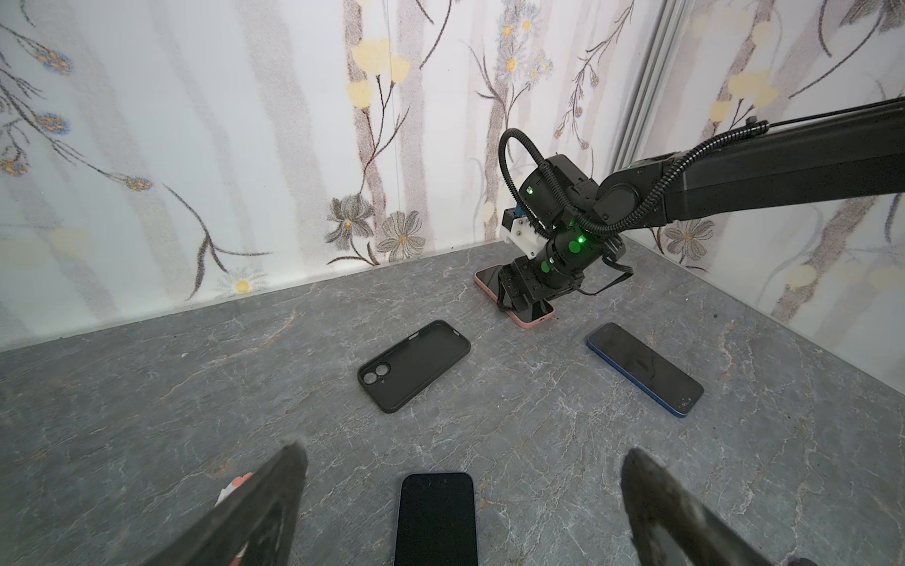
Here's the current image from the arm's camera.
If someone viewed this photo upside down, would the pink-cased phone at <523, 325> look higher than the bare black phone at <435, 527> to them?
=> no
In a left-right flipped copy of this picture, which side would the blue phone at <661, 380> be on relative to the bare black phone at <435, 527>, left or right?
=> left
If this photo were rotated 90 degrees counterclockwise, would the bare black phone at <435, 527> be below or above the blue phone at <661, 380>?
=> below
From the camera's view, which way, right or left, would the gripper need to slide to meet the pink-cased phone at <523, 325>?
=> right
